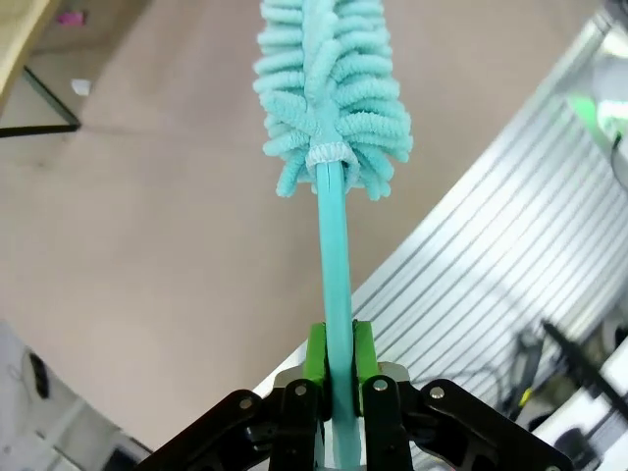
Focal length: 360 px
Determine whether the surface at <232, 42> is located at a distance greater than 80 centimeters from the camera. no
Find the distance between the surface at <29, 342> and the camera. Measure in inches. 18.0
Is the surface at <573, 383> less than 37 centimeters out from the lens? no
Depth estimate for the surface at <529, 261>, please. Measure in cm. 54.1
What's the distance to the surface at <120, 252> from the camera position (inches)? 16.0
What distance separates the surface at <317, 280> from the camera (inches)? 16.0
